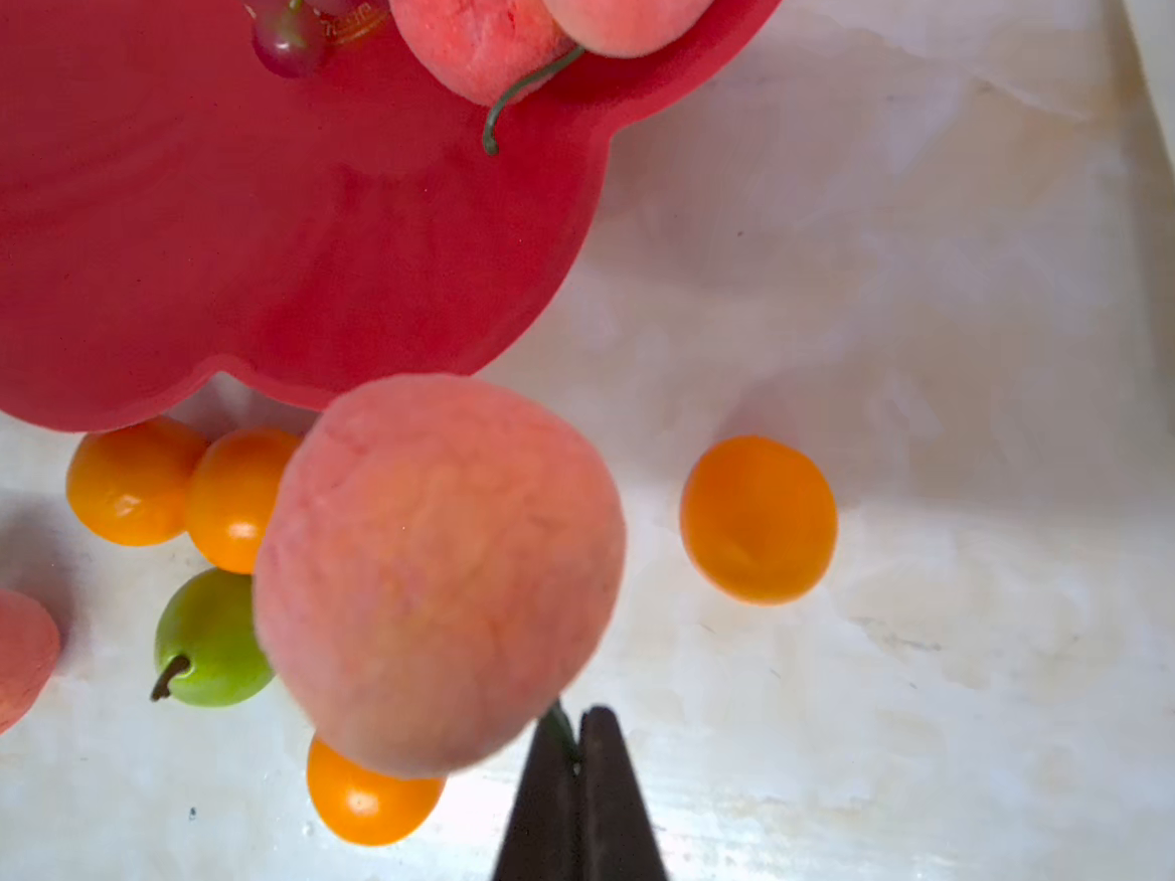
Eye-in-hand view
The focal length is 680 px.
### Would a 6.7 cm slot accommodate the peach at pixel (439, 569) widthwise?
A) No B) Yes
B

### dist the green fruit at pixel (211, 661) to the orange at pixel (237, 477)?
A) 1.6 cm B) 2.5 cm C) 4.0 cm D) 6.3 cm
C

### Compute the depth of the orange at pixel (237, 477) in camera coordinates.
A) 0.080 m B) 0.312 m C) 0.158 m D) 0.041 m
C

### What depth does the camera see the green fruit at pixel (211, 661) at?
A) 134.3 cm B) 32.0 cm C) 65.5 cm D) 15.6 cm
D

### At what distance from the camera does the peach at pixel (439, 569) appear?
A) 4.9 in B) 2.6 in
B

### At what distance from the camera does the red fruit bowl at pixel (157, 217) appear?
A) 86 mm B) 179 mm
B

